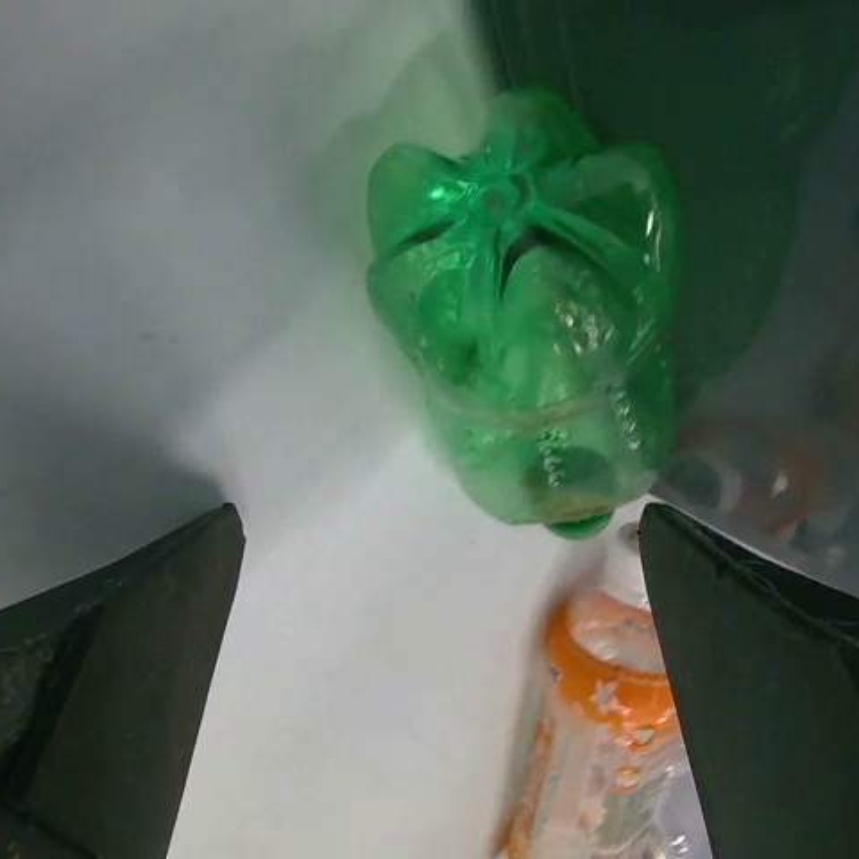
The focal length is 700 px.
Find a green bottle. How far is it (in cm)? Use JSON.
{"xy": [521, 272], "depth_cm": 11.8}
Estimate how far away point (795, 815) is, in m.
0.083
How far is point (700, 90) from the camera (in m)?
0.129
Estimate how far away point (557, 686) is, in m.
0.301
